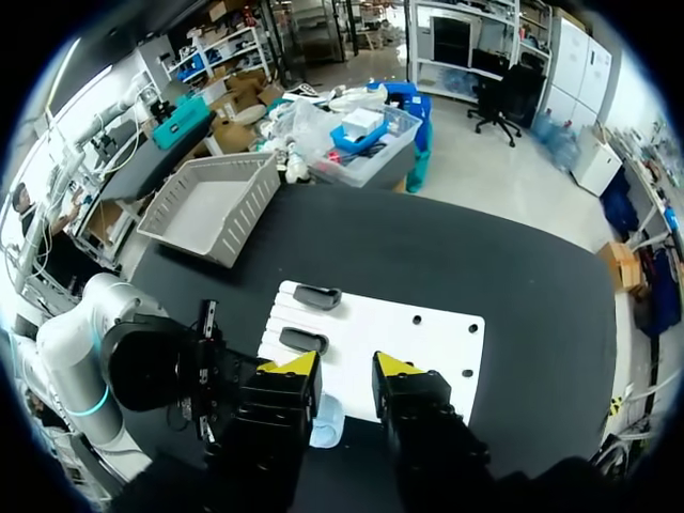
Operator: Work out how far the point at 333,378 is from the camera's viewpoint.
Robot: Roughly 259 mm from the viewpoint.
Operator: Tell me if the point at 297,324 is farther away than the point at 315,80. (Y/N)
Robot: N.
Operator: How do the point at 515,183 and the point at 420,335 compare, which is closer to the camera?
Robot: The point at 420,335 is nearer the lens.
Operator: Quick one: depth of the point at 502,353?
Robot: I'd say 245 mm.
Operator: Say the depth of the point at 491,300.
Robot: 281 mm, roughly.
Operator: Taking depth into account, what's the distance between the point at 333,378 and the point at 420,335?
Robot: Roughly 123 mm.
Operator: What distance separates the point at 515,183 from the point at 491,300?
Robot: Best guess: 1723 mm.
